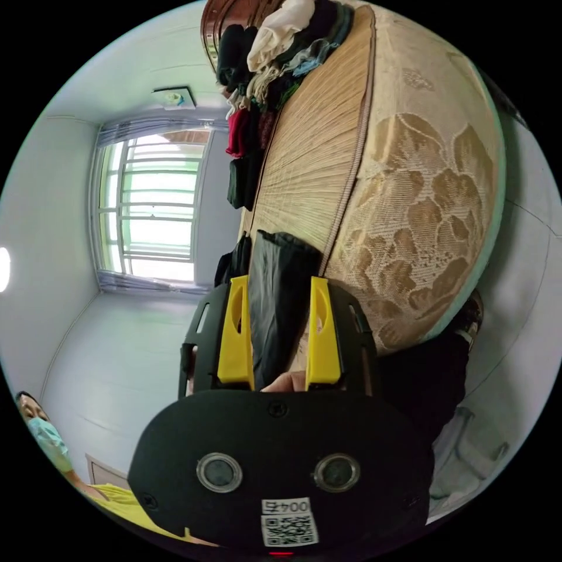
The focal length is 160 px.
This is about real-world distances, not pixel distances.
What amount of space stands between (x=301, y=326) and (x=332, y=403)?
0.628ft

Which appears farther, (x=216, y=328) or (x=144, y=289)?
(x=144, y=289)

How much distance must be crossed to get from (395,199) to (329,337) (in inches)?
4.81

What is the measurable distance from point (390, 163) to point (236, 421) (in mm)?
193

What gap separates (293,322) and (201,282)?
258.6cm

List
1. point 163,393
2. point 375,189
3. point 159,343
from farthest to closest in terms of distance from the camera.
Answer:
1. point 159,343
2. point 163,393
3. point 375,189

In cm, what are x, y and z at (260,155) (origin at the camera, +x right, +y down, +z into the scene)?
(-11.1, -72.8, 73.3)

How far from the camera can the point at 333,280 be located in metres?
0.17

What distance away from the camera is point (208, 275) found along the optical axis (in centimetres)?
241.7

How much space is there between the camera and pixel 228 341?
73 millimetres

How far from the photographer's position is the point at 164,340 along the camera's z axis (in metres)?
1.72

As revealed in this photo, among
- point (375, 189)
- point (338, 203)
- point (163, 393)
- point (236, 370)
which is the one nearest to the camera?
point (236, 370)

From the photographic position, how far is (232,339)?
0.07 meters

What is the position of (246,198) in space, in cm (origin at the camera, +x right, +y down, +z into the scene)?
(-19.0, -48.5, 81.1)

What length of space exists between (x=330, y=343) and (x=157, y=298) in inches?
120.46

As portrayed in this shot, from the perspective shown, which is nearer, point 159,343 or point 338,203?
point 338,203

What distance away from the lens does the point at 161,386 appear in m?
1.22

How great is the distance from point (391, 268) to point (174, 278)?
9.854 ft

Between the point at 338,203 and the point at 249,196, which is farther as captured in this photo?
the point at 249,196

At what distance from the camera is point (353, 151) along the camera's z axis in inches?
5.15

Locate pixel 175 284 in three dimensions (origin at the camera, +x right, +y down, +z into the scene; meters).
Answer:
(-1.745, -0.031, 2.386)

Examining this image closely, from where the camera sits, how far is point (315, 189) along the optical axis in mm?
220

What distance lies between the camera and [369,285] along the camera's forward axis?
0.445ft
